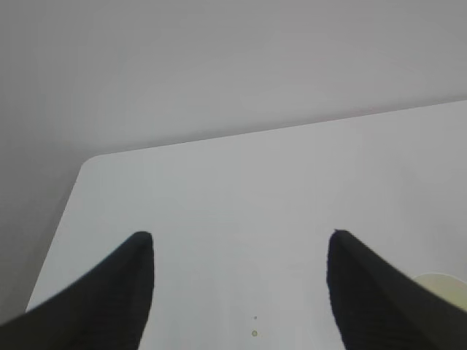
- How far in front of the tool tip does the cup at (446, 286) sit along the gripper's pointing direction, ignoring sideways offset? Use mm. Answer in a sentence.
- In the gripper's forward direction, the gap from the tips to the cup at (446, 286) measures 175 millimeters.
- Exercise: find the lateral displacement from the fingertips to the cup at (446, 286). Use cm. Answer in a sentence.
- The horizontal offset in the image from the tool tip to the cup at (446, 286) is 19.4 centimeters right.
